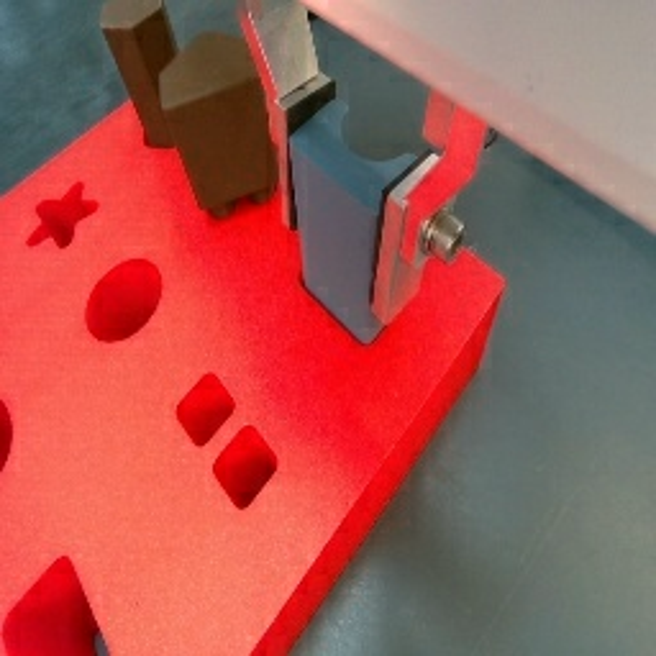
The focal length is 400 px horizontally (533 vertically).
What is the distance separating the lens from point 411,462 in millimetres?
172

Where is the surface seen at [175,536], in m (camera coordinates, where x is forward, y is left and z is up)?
(0.133, 0.048, -0.051)

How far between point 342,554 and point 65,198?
0.653 feet

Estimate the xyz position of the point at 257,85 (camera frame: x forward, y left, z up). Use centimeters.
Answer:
(15.5, 2.4, 7.1)

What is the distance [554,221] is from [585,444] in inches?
4.09

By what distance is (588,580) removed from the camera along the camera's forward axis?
0.510 ft

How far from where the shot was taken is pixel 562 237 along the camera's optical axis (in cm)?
22.7

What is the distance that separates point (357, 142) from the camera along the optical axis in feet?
0.934

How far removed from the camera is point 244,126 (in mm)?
164

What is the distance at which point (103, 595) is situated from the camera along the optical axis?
0.128 metres

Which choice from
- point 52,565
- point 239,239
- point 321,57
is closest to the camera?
point 52,565

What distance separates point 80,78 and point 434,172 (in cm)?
30.2

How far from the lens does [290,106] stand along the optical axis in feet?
0.410

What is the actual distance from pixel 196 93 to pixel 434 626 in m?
0.180

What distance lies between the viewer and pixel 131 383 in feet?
0.525

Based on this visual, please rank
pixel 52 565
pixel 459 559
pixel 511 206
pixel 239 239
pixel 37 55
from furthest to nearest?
pixel 37 55 → pixel 511 206 → pixel 239 239 → pixel 459 559 → pixel 52 565

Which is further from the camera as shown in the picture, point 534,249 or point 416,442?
point 534,249

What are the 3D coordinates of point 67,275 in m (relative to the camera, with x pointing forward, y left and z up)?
(0.190, 0.121, 0.020)

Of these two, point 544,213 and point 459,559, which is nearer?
point 459,559

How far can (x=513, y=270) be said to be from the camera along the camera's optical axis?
0.221m

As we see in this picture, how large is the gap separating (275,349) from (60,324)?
0.331ft

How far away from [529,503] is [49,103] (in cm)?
35.6

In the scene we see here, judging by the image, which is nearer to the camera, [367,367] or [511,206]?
[367,367]
